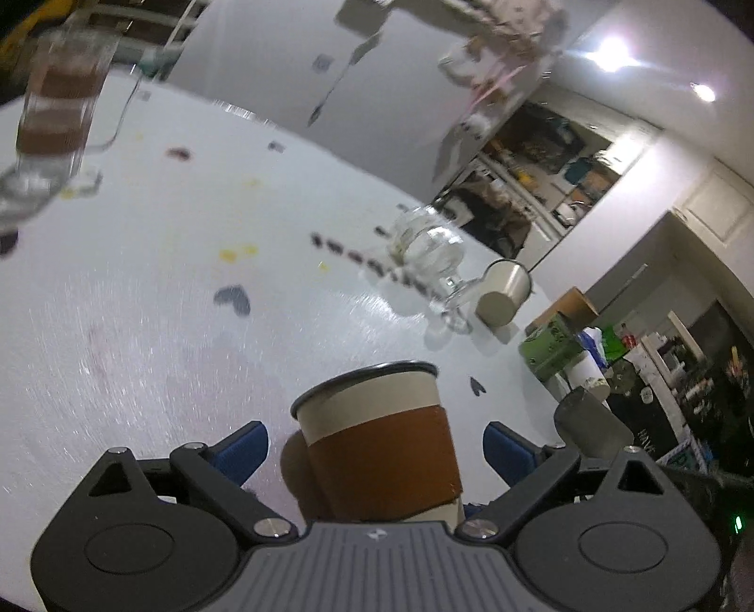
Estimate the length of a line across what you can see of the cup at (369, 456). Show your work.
Physical size: about 6.8 cm
Edges: (313, 468), (451, 439)
Size in the image = sqrt((451 - 313)^2 + (468 - 439)^2) = 141 px
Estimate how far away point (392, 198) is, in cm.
60.9
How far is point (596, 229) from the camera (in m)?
1.718
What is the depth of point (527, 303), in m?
0.697
